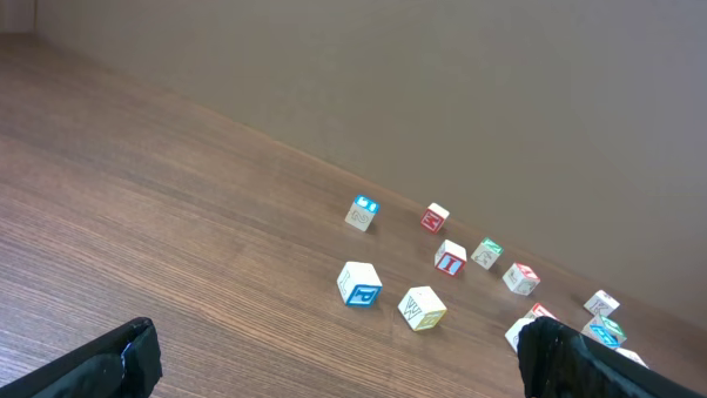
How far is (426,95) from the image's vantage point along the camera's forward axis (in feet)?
1.86

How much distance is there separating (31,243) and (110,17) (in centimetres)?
43.3

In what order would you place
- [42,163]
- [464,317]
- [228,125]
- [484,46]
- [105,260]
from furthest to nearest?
[228,125], [484,46], [464,317], [42,163], [105,260]

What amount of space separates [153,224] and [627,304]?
0.74 meters

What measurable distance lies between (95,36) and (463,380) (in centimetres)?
68.7

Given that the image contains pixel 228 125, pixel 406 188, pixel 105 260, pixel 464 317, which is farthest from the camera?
pixel 406 188

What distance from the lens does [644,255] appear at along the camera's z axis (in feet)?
2.12

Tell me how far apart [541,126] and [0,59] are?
740 millimetres

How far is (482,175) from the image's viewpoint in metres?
0.61

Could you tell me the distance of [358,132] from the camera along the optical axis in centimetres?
60.1

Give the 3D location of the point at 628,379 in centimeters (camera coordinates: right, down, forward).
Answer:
(4.7, 3.1, 6.5)

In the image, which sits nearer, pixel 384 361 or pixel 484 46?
pixel 384 361

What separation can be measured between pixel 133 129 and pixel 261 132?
0.642ft

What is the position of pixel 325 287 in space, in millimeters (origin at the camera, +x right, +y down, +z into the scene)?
(-27, 87, 376)

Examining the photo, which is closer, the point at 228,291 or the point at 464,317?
the point at 228,291

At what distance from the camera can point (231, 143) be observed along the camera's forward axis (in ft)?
1.79

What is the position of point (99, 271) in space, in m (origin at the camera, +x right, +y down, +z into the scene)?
(-0.194, 0.055, 0.284)

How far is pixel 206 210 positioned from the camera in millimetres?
397

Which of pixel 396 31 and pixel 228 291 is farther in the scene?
pixel 396 31

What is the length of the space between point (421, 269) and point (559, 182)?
0.30 metres

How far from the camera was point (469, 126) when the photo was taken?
1.901 feet

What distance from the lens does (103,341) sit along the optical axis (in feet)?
0.25

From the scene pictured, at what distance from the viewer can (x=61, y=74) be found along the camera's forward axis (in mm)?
509
